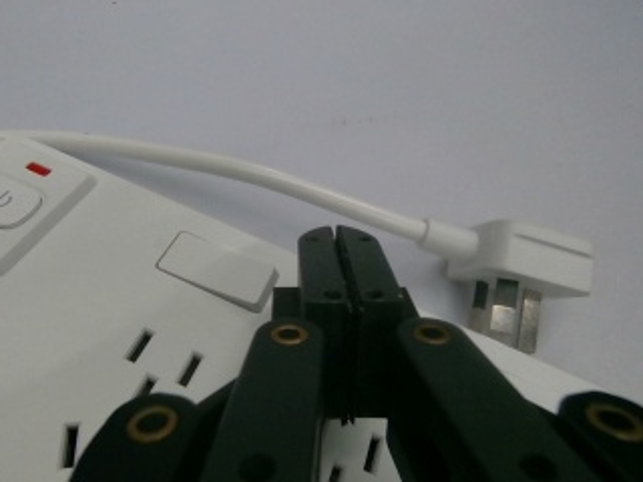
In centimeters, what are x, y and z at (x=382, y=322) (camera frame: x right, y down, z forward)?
(1.0, 1.4, 7.7)

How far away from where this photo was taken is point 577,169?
23.0 cm

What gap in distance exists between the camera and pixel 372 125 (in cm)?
21.0

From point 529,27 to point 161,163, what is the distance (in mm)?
308

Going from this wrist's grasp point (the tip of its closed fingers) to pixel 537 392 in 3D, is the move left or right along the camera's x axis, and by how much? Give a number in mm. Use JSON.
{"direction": "right", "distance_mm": 52}

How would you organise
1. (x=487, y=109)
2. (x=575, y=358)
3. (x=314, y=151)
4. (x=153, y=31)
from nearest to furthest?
(x=575, y=358) < (x=314, y=151) < (x=153, y=31) < (x=487, y=109)

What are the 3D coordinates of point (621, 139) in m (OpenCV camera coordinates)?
(0.170, -0.058, 0.260)

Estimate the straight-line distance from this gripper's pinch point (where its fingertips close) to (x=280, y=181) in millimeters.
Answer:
40

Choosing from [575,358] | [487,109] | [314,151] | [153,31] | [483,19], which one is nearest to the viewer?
[575,358]

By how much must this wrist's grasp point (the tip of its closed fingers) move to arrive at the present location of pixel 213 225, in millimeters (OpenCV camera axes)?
(-32, -12, 8)

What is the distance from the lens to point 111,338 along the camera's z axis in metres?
0.095

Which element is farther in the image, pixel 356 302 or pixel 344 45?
pixel 344 45

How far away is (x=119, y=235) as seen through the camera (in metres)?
0.112

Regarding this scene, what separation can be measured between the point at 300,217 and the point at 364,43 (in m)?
0.148

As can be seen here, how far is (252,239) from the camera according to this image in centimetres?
12.2

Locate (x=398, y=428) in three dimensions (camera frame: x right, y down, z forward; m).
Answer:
(0.013, 0.031, 0.074)

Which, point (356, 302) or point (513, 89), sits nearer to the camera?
point (356, 302)

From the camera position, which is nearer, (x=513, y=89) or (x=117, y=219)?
(x=117, y=219)

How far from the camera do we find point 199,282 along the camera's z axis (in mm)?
108

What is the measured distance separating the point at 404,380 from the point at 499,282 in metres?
0.084

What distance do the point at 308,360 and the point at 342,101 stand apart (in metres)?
0.176

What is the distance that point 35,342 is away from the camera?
0.298 ft

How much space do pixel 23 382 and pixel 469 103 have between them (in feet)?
0.777

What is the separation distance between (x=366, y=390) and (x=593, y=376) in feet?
0.374

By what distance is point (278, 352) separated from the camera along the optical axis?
2.58 inches

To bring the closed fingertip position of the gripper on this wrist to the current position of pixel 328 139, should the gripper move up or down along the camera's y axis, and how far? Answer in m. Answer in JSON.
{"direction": "up", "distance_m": 0.053}

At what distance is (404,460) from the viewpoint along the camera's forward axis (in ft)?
0.234
